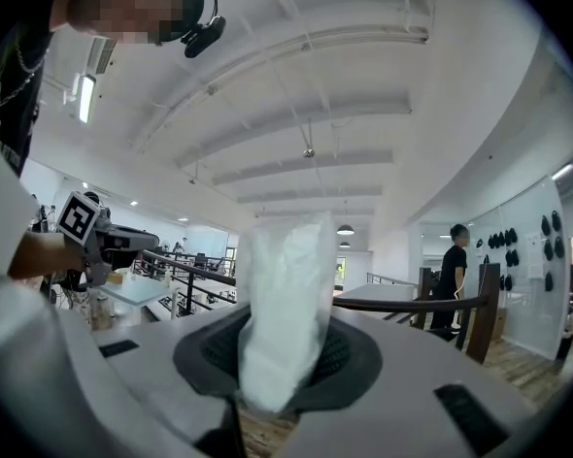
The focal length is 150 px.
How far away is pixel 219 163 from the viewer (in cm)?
373.4

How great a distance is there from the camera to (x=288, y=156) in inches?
133.85

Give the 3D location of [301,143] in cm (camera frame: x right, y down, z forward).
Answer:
(33.3, -186.2, 289.3)

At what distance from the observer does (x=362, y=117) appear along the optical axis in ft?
5.991

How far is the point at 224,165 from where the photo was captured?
3.824m

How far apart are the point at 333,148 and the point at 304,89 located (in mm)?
1407

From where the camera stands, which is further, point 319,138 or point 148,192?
point 148,192

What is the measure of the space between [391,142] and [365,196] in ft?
6.841

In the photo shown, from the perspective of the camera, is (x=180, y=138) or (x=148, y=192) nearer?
(x=180, y=138)

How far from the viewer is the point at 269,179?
14.491 ft

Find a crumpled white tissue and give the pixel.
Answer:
(281, 295)

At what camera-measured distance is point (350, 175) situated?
12.392 feet

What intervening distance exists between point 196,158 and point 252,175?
158.4 centimetres

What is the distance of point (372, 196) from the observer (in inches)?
166.64

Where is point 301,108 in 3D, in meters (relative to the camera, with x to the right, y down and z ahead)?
(0.261, -2.011, 2.016)

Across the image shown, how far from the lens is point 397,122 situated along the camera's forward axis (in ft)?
6.216

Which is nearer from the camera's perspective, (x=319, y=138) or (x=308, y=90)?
(x=308, y=90)

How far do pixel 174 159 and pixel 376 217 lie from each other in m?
6.909
